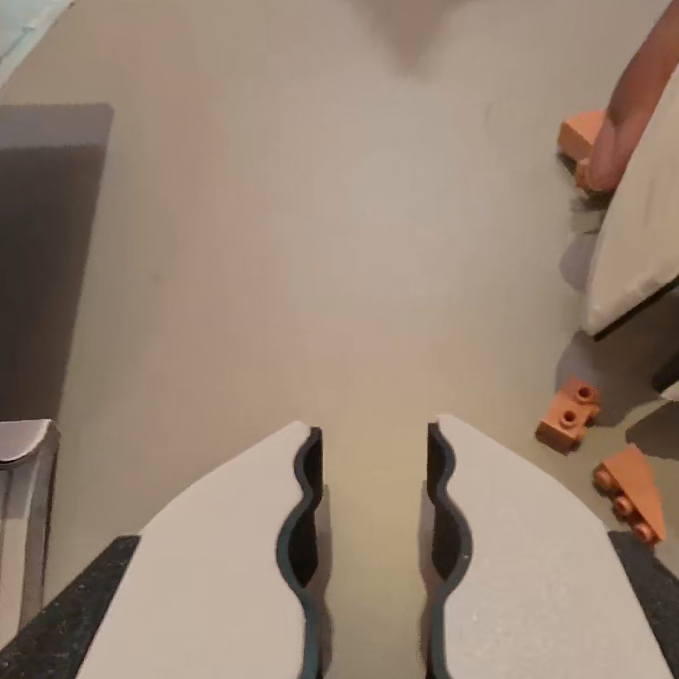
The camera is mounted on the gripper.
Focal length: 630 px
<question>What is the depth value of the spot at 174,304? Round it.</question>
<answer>It's roughly 19 cm from the lens.</answer>
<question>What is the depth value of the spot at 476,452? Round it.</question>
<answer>It's roughly 11 cm from the lens.</answer>
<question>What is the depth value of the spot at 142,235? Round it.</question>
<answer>It's roughly 21 cm from the lens.</answer>
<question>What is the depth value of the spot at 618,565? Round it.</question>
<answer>It's roughly 8 cm from the lens.</answer>
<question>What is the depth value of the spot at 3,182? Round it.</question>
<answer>It's roughly 22 cm from the lens.</answer>
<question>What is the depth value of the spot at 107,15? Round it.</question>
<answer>It's roughly 26 cm from the lens.</answer>
